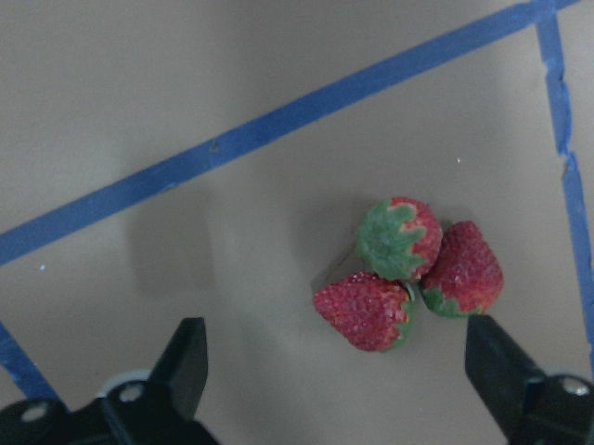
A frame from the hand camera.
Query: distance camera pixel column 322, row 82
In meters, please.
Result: 0.157 meters.
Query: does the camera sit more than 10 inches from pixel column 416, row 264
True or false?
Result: False.
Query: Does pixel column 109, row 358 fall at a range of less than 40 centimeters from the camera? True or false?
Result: True.
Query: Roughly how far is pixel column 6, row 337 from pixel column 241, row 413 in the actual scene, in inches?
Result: 3.8 inches.
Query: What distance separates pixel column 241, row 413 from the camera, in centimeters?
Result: 18.9 centimeters.
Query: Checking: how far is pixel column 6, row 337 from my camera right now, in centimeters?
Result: 15.6 centimeters.
